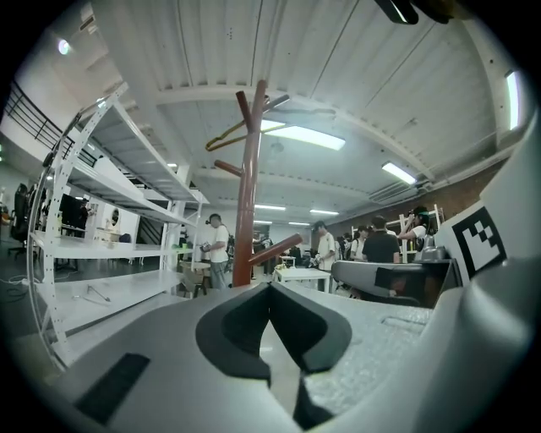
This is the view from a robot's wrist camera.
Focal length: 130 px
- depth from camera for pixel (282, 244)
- about 0.206 m
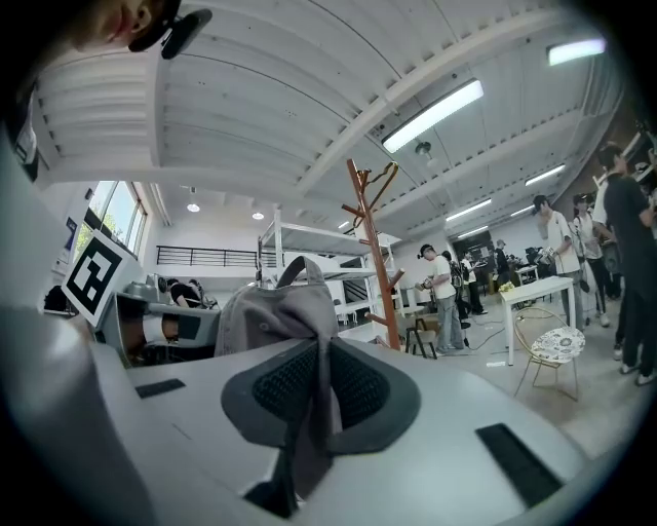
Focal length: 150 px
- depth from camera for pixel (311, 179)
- about 2.031 m
